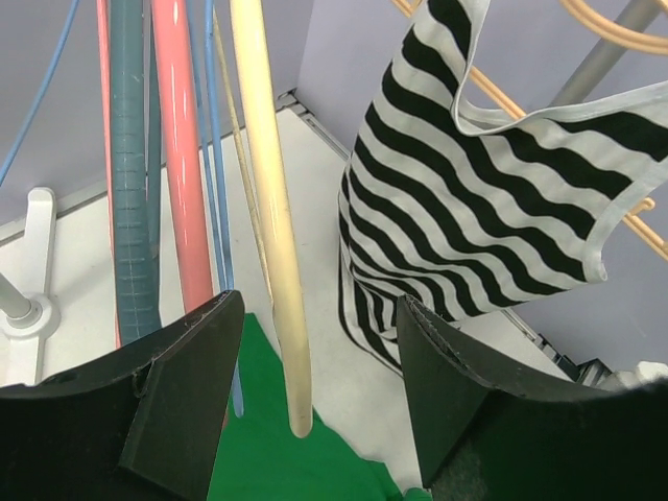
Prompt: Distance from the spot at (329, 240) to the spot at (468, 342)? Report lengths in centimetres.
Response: roughly 56.8 centimeters

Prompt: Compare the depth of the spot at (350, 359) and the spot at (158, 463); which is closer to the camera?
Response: the spot at (158, 463)

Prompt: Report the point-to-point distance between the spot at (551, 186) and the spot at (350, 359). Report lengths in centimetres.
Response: roughly 36.3 centimeters

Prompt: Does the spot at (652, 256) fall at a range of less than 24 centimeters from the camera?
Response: no

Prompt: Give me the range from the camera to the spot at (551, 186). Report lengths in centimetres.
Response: roughly 31.0 centimeters

